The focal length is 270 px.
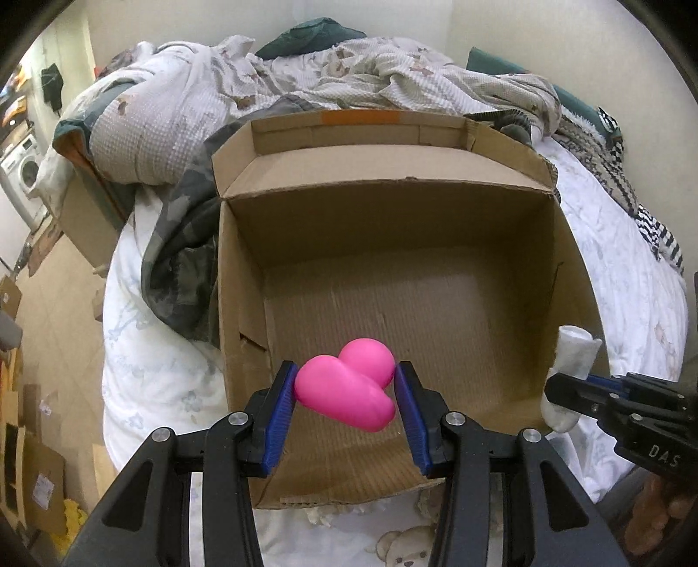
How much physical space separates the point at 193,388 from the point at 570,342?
11.64 inches

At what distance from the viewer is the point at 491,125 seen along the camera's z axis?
0.879ft

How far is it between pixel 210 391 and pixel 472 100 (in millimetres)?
651

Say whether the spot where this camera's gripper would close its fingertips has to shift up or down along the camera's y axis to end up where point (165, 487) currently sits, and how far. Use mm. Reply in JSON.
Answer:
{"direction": "down", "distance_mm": 16}

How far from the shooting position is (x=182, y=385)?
211mm

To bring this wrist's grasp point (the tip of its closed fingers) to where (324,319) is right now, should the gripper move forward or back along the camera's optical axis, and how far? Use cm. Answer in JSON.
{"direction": "forward", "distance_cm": 10.7}

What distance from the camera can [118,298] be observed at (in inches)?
10.09

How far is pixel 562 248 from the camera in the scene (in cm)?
18.8

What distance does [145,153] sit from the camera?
264 millimetres

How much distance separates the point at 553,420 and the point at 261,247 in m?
0.25

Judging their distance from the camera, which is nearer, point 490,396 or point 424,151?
point 490,396

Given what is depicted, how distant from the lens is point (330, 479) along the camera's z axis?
135 mm

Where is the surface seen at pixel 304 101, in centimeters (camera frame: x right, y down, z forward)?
(-6.0, -27.9, 30.7)

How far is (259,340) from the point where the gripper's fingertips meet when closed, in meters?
0.10

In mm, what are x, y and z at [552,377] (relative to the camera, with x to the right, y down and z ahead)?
(125, 49, 122)

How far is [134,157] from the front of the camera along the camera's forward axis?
26.1 cm

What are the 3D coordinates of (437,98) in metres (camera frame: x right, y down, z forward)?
(0.152, -0.329, 0.338)

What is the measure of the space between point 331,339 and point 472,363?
5.38 inches

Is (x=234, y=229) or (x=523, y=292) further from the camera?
(x=523, y=292)

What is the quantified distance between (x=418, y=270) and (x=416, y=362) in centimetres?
9.0

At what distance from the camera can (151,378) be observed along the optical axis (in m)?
0.21

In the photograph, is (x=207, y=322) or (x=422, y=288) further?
(x=422, y=288)

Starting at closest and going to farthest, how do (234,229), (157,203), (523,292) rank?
(234,229) → (523,292) → (157,203)

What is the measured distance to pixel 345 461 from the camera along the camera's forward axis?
0.17 meters

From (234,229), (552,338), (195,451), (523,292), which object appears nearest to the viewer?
(195,451)

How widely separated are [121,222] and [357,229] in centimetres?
45.2

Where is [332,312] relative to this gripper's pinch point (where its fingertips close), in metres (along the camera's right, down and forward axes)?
(-0.012, -0.021, 0.110)
